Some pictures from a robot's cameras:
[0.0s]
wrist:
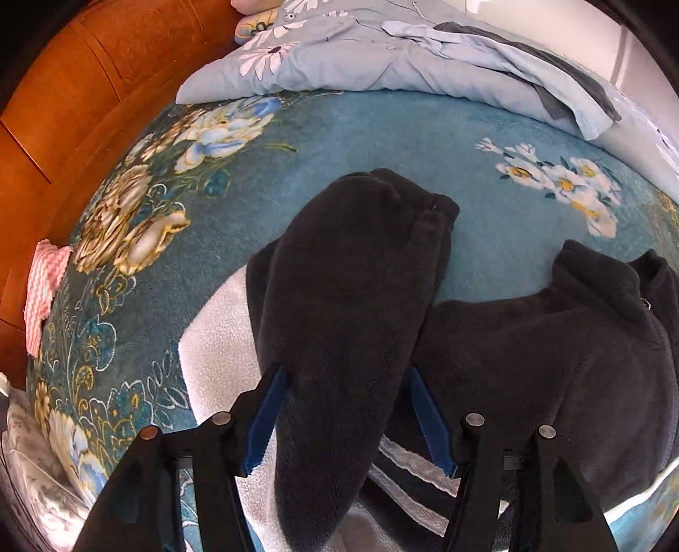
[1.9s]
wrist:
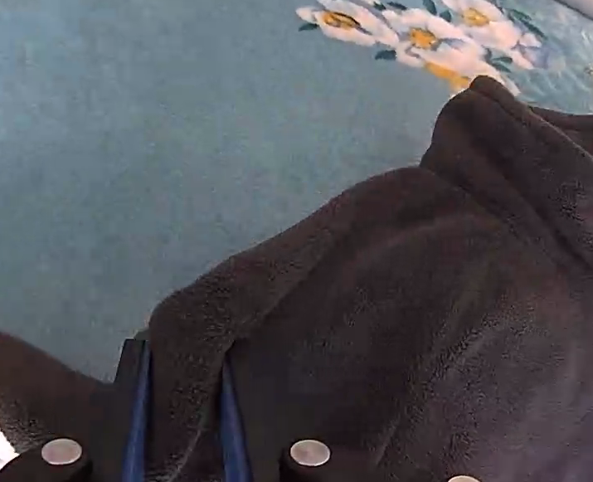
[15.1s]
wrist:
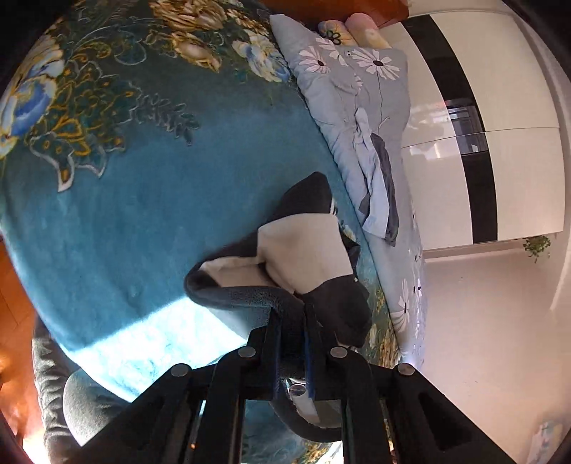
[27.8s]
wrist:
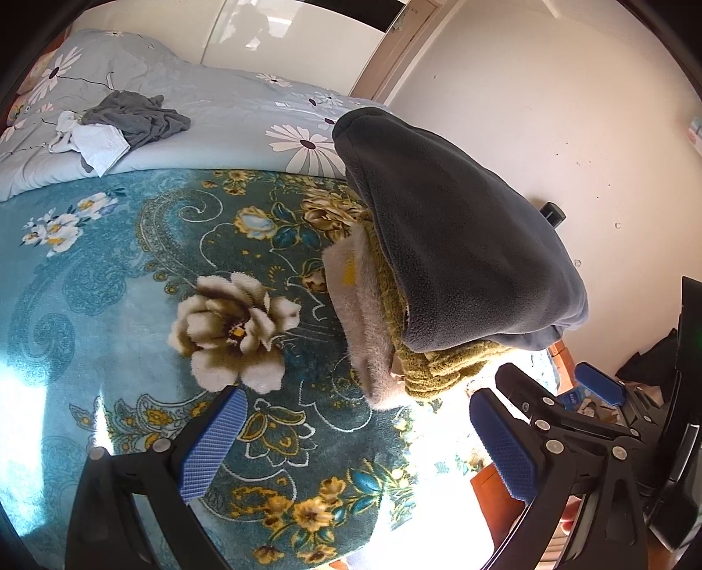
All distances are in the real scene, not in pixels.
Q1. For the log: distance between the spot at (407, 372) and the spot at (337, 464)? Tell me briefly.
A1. ~13.5cm

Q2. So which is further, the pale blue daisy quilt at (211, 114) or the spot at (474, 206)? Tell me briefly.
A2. That would be the pale blue daisy quilt at (211, 114).

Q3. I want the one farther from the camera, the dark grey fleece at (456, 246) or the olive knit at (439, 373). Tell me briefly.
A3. That's the olive knit.

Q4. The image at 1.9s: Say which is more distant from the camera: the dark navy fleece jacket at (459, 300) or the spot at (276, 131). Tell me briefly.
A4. I think the spot at (276, 131).

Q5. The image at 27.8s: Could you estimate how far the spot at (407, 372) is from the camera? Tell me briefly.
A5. About 24.1cm from the camera.

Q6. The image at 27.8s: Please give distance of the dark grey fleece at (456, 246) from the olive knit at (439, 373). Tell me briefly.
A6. Roughly 12.6cm.

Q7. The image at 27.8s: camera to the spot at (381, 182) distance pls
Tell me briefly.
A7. About 15.3cm from the camera.

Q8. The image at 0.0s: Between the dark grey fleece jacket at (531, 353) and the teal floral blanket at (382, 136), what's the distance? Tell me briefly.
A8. 24.9cm or so.

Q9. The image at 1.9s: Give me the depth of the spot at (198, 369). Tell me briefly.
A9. The camera is 11.1cm from the spot at (198, 369).

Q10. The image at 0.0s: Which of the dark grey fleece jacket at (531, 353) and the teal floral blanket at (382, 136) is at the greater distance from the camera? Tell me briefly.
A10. The teal floral blanket is more distant.

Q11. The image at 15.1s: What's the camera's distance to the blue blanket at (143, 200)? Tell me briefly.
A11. Close to 19.4cm.

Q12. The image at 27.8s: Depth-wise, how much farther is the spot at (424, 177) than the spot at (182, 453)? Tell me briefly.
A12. The spot at (424, 177) is farther by 9.2cm.

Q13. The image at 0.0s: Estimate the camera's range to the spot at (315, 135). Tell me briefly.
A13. That's 25.7cm.

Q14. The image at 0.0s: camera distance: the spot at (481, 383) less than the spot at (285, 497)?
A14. no

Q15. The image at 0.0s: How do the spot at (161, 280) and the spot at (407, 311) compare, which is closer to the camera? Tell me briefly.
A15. The spot at (407, 311), by the look of it.

